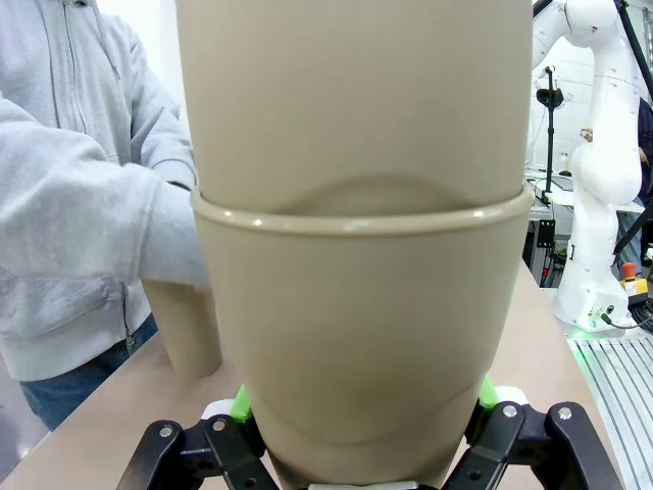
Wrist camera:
### Looking at this photo, what's the depth of point <601, 188>, in millimetres? Roughly is fine. Reply in plain English.
602 mm, roughly.

### Please estimate how far point <18, 357> lies from point <457, 288>. Report lengths in millimetres. Roughly is fine. Reply in plain English.
Just about 572 mm.

### What distance separates point <294, 392> from the camera, in millimetres? Roughly is fine. Reply in plain English.
78 mm from the camera.

### Guess how far point <80, 251> is from the lens. Report lengths in millimetres. Roughly is fine. Reply in plain English.
Approximately 257 mm.

### For point <233, 322> and point <18, 357>, whose distance to the camera is larger? Reply in plain English.
I think point <18, 357>.

### depth from camera for point <569, 350>
Report lengths in millimetres. Roughly is fine. Reply in plain English.
It's 426 mm away.

